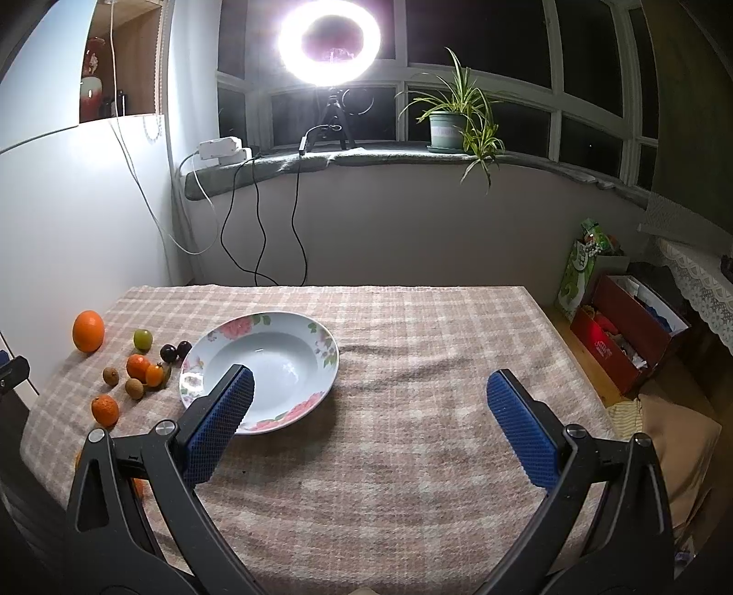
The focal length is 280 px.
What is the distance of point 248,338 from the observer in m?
0.319

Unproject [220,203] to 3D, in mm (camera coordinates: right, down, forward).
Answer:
(-387, -224, 638)

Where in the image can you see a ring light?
(329, 42)

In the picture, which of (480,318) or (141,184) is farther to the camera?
(141,184)

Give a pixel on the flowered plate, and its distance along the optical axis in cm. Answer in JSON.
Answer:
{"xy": [209, 338], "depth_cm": 29.6}

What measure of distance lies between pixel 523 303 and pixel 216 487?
0.464 m

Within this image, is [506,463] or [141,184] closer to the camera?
[506,463]

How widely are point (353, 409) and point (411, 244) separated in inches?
20.55

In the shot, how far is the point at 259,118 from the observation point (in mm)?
1139

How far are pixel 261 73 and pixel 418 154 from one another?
42.74 inches

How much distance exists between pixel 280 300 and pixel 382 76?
1.225 meters

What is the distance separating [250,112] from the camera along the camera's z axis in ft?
3.596

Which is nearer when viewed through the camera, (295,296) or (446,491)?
(446,491)

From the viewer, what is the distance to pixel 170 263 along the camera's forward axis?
0.645 meters

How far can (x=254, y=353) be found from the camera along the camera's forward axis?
311 mm

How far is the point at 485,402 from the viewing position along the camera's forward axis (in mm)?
251

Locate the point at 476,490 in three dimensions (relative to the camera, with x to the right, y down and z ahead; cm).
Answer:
(8.6, 16.1, 17.1)

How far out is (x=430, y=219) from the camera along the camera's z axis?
2.206 feet

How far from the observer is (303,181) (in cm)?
62.4

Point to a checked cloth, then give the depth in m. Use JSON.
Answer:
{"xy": [435, 347], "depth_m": 0.328}
